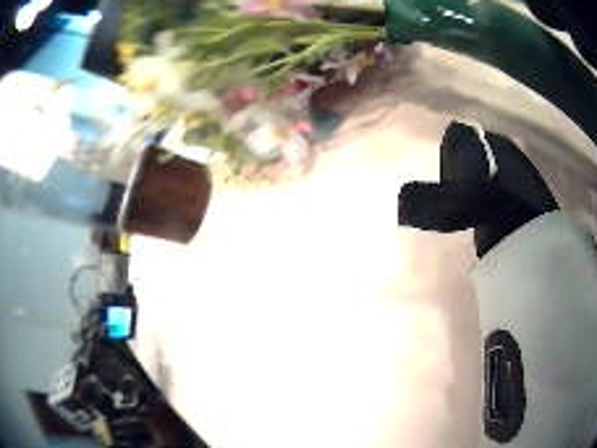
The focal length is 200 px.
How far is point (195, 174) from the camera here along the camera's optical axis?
0.705 ft

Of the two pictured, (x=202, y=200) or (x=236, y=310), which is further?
(x=202, y=200)

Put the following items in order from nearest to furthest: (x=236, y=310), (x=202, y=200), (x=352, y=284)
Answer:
(x=352, y=284) → (x=236, y=310) → (x=202, y=200)

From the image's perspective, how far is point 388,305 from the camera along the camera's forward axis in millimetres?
86

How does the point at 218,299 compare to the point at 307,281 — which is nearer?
the point at 307,281

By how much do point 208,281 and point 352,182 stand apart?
0.171 meters

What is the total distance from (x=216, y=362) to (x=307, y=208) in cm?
17.5

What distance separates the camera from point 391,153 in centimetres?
10.7

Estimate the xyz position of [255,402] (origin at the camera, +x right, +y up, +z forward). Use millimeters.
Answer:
(-35, -142, 122)

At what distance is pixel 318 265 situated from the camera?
0.119 meters

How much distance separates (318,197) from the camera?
0.437ft

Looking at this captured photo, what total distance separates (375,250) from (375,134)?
7.2cm

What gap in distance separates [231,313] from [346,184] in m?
0.139

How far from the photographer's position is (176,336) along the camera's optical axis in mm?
232

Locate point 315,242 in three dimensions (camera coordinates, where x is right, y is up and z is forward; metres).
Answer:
(0.011, -0.011, 0.124)

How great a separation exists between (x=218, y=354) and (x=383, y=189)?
19.9 centimetres

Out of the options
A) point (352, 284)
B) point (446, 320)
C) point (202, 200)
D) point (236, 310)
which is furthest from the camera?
point (202, 200)

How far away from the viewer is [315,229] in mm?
127

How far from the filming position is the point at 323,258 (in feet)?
0.385

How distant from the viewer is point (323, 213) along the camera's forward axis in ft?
0.414

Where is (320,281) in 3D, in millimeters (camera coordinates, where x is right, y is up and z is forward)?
(13, -34, 114)

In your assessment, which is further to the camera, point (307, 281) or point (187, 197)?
point (187, 197)
